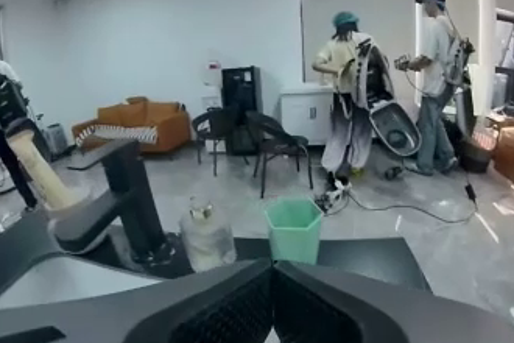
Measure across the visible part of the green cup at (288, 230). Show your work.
True span ≈ 6.1 cm
Edges: (268, 230), (320, 230)
Apparent span = 320 - 268 = 52 px
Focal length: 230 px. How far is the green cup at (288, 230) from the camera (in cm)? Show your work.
Distance from the camera = focal length * true span / apparent span = 230 * 6.1 / 52 = 27.0 cm
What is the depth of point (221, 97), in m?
2.681
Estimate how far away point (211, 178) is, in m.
2.286
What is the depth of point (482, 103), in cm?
264.3
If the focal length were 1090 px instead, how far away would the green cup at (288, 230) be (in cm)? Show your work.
Distance from the camera = focal length * true span / apparent span = 1090 * 6.1 / 52 = 127.9 cm
